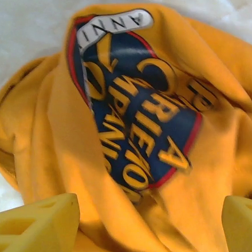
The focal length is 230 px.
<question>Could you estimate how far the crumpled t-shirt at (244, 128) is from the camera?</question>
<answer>approx. 15.3 cm</answer>
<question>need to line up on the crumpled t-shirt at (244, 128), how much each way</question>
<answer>6.4 cm right, 0.2 cm up</answer>
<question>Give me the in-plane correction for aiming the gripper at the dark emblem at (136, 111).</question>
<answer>1.1 cm left, 0.6 cm up</answer>
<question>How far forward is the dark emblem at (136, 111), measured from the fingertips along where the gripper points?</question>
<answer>approx. 8.8 cm</answer>
